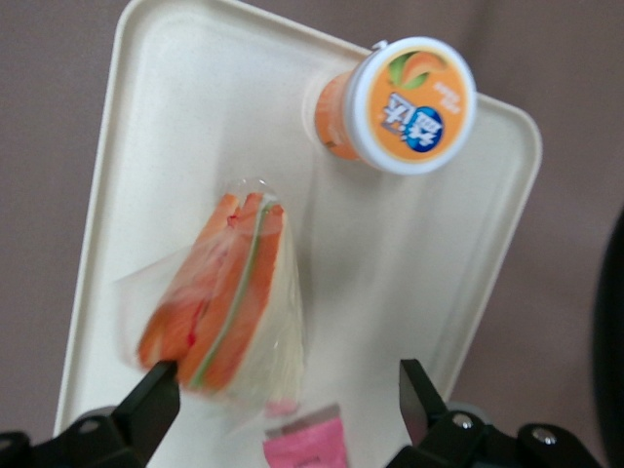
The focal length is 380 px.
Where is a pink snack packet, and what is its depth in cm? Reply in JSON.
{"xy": [317, 446], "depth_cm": 26.1}
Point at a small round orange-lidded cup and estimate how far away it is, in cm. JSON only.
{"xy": [397, 114], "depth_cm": 15.0}
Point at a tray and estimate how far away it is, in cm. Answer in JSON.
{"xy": [217, 82], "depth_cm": 20.8}
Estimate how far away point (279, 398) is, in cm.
17.0
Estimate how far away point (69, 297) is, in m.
0.221
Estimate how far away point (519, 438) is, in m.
0.094
